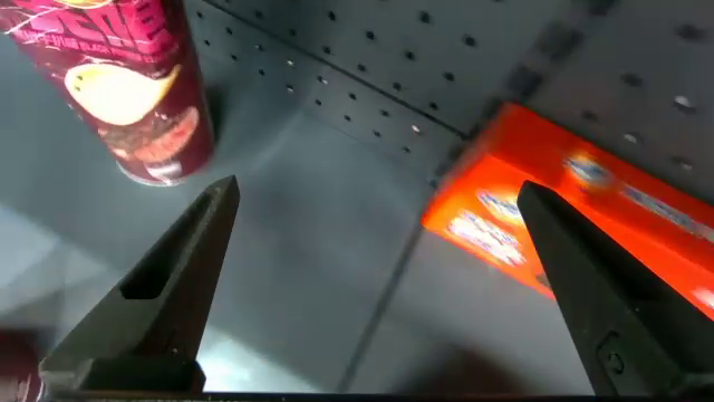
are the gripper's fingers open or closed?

they're open, with a wide gap between them.

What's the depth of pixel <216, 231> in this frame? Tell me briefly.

Pixel <216, 231> is at a depth of 101 millimetres.

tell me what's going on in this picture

a gripper with two dark fingers is reaching over a grey surface, with a grey panel full of small holes behind it. there's a purple-pink can with fruit pictures on the left and a bright orange box on the right. part of another dark reddish object peeks in at the bottom left, and the picture is a bit blurry.

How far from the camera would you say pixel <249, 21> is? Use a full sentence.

Seen from the camera, pixel <249, 21> lies at a depth of 253 millimetres.

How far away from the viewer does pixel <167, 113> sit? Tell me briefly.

The camera sees pixel <167, 113> at a depth of 201 millimetres.

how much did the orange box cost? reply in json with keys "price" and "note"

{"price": null, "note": "can't tell the price from the photo"}

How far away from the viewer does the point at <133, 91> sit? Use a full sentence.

The distance between the lens and the point at <133, 91> is 183 millimetres.

